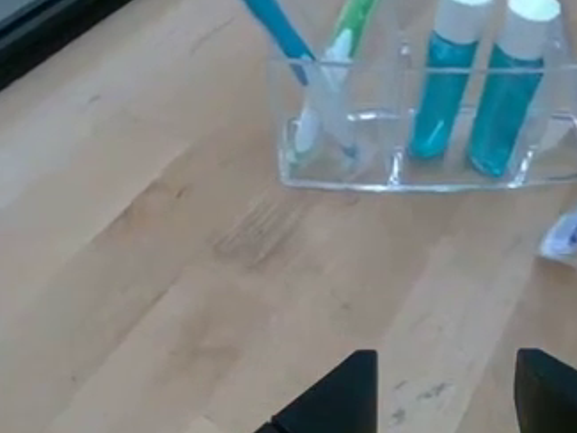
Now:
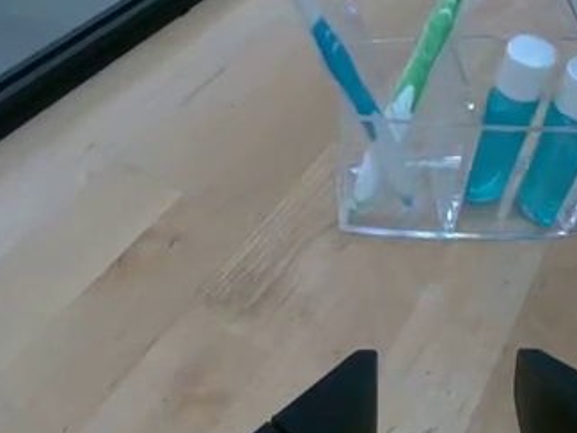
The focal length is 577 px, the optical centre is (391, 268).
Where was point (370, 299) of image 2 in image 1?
[381, 253]
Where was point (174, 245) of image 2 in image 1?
[182, 197]
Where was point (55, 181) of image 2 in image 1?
[60, 131]
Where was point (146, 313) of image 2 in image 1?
[154, 264]
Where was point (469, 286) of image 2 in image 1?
[482, 243]
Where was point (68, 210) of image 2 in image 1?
[74, 160]
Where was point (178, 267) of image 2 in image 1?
[186, 218]
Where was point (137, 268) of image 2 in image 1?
[145, 220]
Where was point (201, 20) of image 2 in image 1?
out of view
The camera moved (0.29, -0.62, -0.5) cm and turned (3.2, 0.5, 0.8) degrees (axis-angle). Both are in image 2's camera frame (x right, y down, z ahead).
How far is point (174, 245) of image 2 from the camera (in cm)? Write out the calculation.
Match in image 1: (182, 197)
Lens distortion: small
Without the rotation = (182, 197) rotated by (-3.2, -0.5, -0.8) degrees = (177, 232)
Parallax in y = 232 - 245 = -13 px
Pixels from centre = 232 - 268 = -36 px
Depth = (focal length * move down - pixels from centre * move ahead) / parallax = (577 * (-0.62) - (-36) * (-0.5)) / (-13) = (-357.74 - 18) / (-13) = -375.74 / (-13) = 28.9 cm
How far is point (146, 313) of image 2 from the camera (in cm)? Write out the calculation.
Match in image 1: (154, 264)
Lens distortion: small
Without the rotation = (154, 264) rotated by (-3.2, -0.5, -0.8) degrees = (148, 300)
Parallax in y = 300 - 313 = -13 px
Pixels from centre = 300 - 268 = 32 px
Depth = (focal length * move down - pixels from centre * move ahead) / parallax = (577 * (-0.62) - 32 * (-0.5)) / (-13) = (-357.74 - (-16)) / (-13) = -341.74 / (-13) = 26.3 cm
